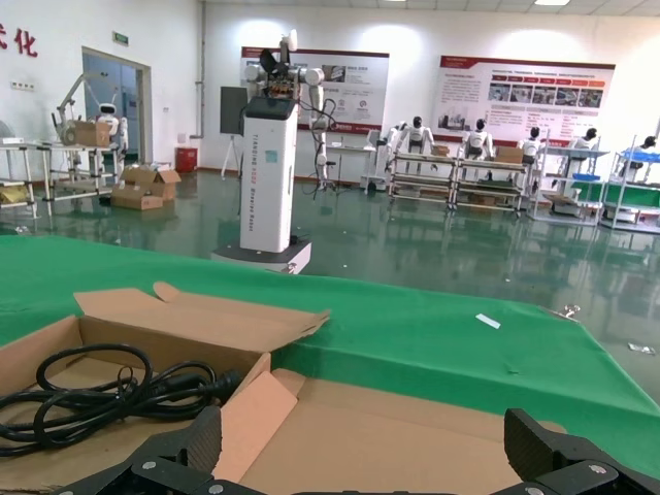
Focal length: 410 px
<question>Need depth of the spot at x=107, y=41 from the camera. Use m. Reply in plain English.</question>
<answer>From the viewpoint of this photo, the spot at x=107, y=41 is 5.239 meters away.</answer>
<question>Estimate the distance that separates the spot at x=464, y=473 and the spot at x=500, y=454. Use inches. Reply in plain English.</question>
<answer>As the crow flies, the spot at x=464, y=473 to the spot at x=500, y=454 is 2.1 inches.</answer>
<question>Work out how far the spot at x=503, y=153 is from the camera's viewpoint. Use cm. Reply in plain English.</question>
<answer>From the lens, the spot at x=503, y=153 is about 582.5 centimeters away.</answer>
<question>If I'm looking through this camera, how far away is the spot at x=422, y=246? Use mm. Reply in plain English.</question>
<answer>The spot at x=422, y=246 is at a depth of 4009 millimeters.</answer>
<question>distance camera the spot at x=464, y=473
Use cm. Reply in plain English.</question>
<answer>Looking through the camera, the spot at x=464, y=473 is about 34.8 centimeters away.</answer>
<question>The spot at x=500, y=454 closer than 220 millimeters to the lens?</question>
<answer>no</answer>
